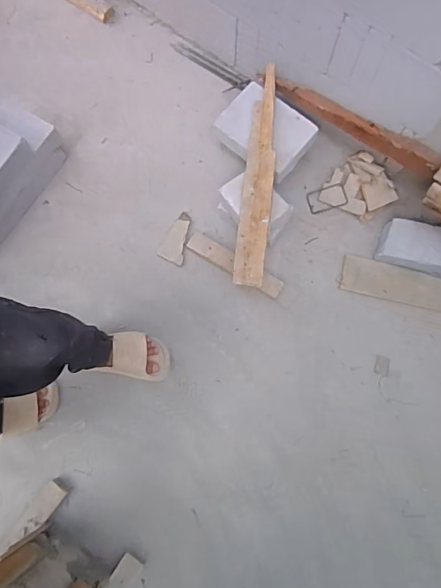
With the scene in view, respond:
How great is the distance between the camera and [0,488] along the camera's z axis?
115.8 centimetres

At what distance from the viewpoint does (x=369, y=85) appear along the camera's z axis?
1.155m

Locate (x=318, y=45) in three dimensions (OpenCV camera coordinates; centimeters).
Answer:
(27.7, -70.3, 116.7)

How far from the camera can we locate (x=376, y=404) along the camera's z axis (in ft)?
4.045

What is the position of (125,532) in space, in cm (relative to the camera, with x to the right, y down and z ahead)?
(-25.2, 63.4, 113.1)

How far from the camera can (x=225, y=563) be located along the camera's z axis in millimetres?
1140

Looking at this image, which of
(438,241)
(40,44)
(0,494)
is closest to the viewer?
(0,494)

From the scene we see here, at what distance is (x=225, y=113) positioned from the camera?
1290 mm

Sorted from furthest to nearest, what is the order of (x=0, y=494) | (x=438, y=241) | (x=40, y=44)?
(x=40, y=44) → (x=438, y=241) → (x=0, y=494)

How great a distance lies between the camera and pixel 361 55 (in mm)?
1095

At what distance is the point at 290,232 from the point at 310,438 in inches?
24.29

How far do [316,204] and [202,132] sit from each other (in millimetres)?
472

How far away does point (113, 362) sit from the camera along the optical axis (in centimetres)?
115.7

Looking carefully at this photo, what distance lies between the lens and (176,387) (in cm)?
125.4

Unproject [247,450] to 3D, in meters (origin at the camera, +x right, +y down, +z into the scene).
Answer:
(0.076, 0.445, 1.202)

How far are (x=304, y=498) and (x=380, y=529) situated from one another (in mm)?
225

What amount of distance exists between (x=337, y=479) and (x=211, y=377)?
44.8cm

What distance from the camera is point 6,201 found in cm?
126.7

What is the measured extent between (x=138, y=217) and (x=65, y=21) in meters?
0.906

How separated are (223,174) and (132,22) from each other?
74.7 centimetres

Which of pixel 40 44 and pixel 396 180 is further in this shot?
pixel 40 44

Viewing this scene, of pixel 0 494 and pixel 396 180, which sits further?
pixel 396 180
